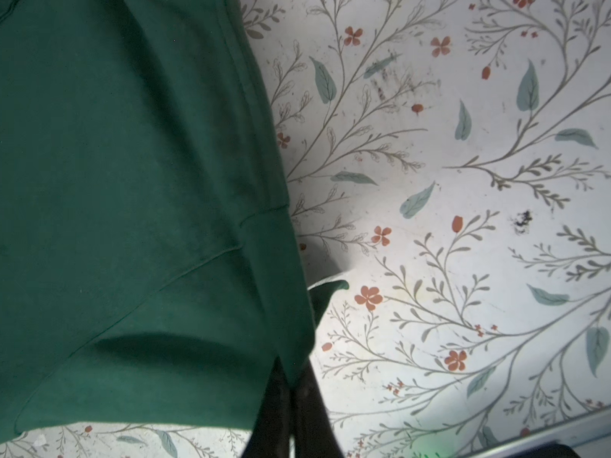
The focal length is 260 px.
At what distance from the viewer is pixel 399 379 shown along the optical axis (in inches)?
8.16

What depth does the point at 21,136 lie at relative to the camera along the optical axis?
6.82 inches

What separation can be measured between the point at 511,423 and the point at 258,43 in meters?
0.331

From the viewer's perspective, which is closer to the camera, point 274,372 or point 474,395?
point 274,372

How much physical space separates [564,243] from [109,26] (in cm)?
34.3

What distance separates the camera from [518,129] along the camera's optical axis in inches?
7.30

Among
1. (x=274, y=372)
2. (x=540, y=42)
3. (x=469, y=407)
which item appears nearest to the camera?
(x=274, y=372)

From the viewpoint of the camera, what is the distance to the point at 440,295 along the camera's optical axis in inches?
7.84

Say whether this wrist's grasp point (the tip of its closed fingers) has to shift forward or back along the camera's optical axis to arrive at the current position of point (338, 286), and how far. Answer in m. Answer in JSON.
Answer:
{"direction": "forward", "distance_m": 0.110}

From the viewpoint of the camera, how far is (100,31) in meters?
0.163

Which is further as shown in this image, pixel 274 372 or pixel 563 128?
pixel 563 128

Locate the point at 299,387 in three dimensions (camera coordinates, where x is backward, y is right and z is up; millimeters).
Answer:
(-77, -2, -44)

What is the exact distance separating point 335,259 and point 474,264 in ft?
0.334

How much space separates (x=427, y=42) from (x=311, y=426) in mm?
226

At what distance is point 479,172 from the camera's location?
7.47 inches

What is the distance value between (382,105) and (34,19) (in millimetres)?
254

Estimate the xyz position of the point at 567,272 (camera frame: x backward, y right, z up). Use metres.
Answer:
(-0.191, 0.184, -0.029)

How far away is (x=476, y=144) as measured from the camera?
18.8cm

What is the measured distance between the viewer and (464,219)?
193 millimetres

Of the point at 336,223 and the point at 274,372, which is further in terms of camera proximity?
the point at 336,223

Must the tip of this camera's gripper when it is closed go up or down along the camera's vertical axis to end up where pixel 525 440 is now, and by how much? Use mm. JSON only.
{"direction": "down", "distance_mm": 99}

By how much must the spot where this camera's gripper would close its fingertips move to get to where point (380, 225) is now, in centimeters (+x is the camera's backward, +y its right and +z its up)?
(-10.4, 6.2, 5.1)

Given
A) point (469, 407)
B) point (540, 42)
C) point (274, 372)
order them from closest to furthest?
point (274, 372), point (540, 42), point (469, 407)

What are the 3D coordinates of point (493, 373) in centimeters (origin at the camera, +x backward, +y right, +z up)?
(-20.1, 14.0, -10.1)

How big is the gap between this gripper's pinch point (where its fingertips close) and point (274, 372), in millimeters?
14

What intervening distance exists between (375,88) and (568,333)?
21.6 centimetres

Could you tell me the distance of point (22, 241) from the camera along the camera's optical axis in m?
0.176
